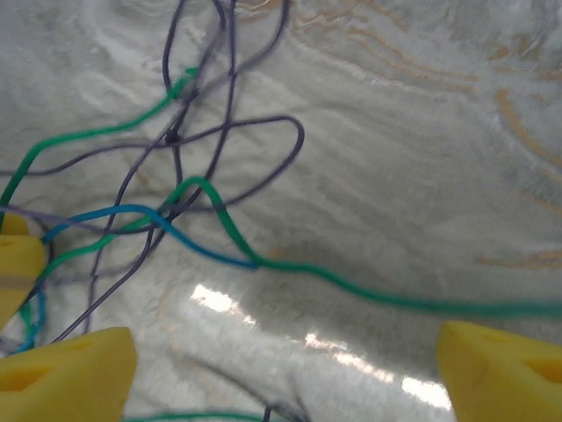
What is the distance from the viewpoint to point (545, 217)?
0.10m

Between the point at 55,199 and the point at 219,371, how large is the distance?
106mm

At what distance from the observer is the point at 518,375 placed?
63 mm

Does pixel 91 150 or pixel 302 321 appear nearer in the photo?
pixel 302 321

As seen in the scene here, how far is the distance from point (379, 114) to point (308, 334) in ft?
0.26

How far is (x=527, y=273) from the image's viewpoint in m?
0.10

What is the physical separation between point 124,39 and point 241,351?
133mm

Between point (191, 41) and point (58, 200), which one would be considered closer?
point (191, 41)

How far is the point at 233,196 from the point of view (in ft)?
0.42

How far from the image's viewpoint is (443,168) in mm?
105

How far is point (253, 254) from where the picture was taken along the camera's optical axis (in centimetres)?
12.6

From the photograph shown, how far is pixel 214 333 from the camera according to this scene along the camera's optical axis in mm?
132

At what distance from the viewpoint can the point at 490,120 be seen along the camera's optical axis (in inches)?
3.95

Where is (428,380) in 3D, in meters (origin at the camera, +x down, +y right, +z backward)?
(0.054, 0.047, -0.109)

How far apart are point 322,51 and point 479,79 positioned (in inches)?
1.93

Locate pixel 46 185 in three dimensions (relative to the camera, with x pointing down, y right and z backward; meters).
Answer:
(-0.012, -0.108, -0.156)

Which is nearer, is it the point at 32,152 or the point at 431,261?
the point at 431,261
